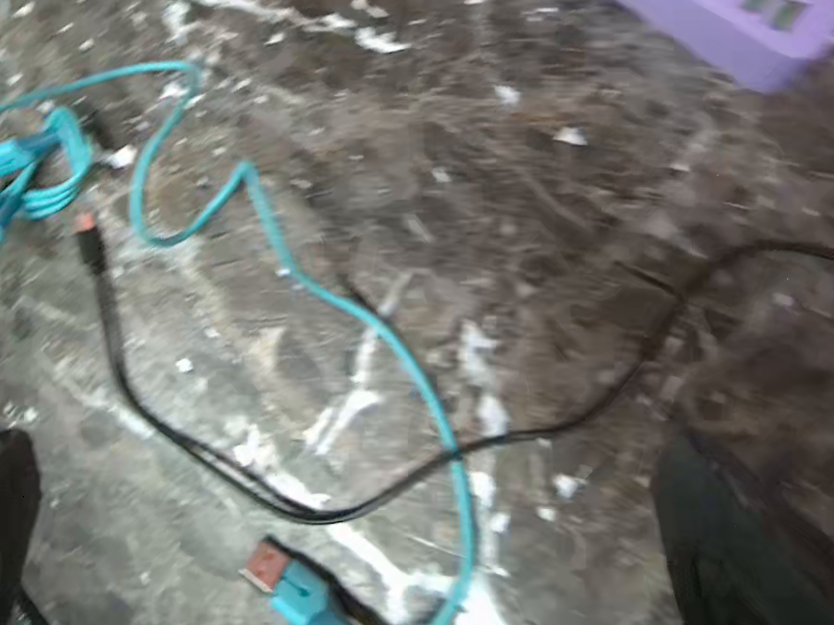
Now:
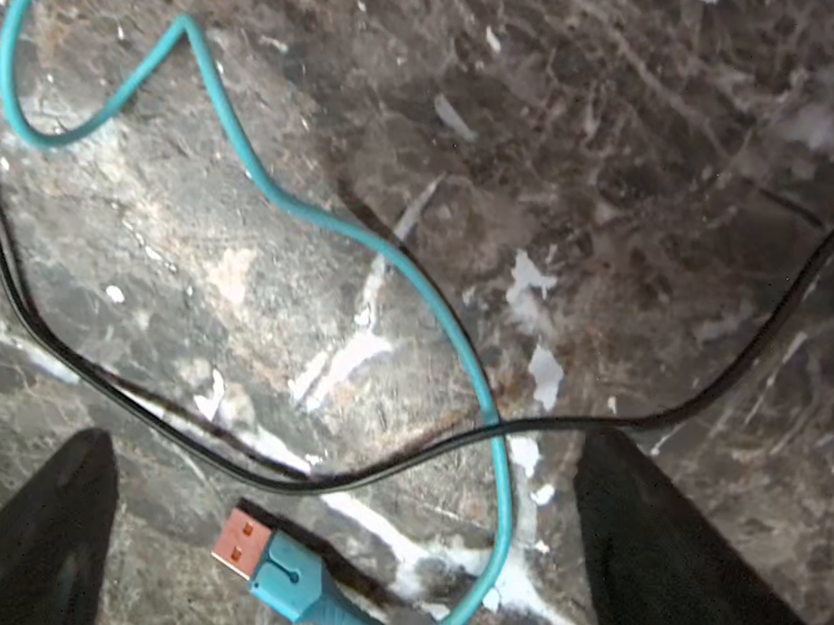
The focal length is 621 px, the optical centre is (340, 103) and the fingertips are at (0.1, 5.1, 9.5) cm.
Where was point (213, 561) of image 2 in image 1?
[244, 594]
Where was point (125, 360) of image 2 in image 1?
[187, 418]
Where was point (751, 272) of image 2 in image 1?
[634, 331]
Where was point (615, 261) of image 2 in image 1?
[536, 326]
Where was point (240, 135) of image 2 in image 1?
[277, 242]
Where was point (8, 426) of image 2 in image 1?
[96, 476]
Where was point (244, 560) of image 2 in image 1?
[266, 580]
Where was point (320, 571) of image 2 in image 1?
[326, 593]
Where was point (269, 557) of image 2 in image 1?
[285, 576]
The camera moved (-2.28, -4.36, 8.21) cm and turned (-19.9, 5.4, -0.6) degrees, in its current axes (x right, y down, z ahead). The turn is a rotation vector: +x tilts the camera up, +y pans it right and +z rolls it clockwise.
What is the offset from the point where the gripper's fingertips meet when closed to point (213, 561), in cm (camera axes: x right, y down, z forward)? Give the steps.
Same point in image 1: (244, 594)
Lens distortion: small
With the camera's turn undone = (244, 594) rotated by (19.9, -5.4, 0.6) degrees = (202, 314)
Parallax in y = 314 - 561 = -247 px
Pixels from centre = 314 - 103 = 211 px
Depth = (focal length * move down - pixels from centre * move ahead) / parallax = (621 * (-4.36) - 211 * 8.21) / (-247) = (-2707.56 - 1732.31) / (-247) = -4439.87 / (-247) = 18.0 cm
Right of the camera: about -3.7 cm
Down from the camera: about 12.4 cm
From the fingertips = (right, down, depth) - fingertips = (-3.7, 12.4, 18.0) - (0.1, 5.1, 9.5) = (-3.8, 7.3, 8.5) cm
Between the fingers? no
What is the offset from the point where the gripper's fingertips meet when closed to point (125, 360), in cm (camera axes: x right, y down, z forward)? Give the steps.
Same point in image 1: (187, 418)
Lens distortion: small
With the camera's turn undone = (187, 418) rotated by (19.9, -5.4, 0.6) degrees = (140, 182)
Parallax in y = 182 - 360 = -178 px
Pixels from centre = 182 - 103 = 79 px
Depth = (focal length * move down - pixels from centre * move ahead) / parallax = (621 * (-4.36) - 79 * 8.21) / (-178) = (-2707.56 - 648.59) / (-178) = -3356.15 / (-178) = 18.9 cm
Right of the camera: about -6.5 cm
Down from the camera: about 7.3 cm
From the fingertips = (right, down, depth) - fingertips = (-6.5, 7.3, 18.9) - (0.1, 5.1, 9.5) = (-6.6, 2.2, 9.4) cm
Between the fingers? no
